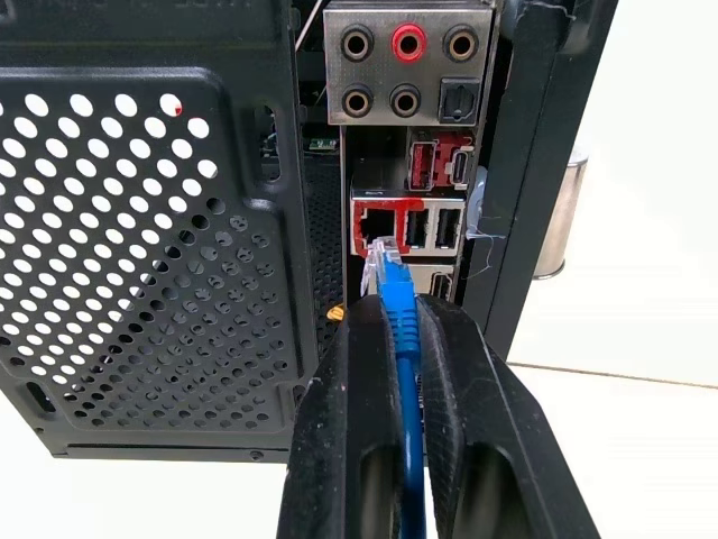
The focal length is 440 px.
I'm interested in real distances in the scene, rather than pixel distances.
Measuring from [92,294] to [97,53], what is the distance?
0.249ft

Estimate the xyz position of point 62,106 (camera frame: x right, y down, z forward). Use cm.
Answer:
(-6.9, -3.9, 10.3)

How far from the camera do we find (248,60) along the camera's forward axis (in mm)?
98

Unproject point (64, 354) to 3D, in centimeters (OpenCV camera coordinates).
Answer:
(-10.4, 3.0, 15.8)

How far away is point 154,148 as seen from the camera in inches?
4.32

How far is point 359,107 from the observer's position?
107 mm

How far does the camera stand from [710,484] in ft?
0.613

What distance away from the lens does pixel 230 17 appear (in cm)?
9.3

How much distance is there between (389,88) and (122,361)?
13.2 cm

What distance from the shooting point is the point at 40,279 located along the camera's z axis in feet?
0.448

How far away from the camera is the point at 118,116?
0.105 metres

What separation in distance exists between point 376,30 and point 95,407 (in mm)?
172

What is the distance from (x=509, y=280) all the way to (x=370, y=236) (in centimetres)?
4.5

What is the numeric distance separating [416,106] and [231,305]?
0.083m

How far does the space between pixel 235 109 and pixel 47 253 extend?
75 millimetres

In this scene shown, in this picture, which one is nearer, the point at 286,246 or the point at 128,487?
the point at 286,246

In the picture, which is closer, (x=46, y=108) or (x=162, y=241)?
(x=46, y=108)

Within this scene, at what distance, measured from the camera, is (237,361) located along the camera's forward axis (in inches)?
6.22

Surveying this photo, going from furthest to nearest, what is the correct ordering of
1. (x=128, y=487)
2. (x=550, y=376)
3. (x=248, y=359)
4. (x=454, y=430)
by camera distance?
(x=550, y=376), (x=128, y=487), (x=248, y=359), (x=454, y=430)

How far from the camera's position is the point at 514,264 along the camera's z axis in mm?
133

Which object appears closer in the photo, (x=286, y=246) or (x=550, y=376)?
(x=286, y=246)

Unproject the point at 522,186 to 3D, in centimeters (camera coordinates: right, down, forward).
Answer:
(4.5, -2.2, 11.8)

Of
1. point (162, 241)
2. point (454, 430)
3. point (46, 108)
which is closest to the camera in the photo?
point (454, 430)
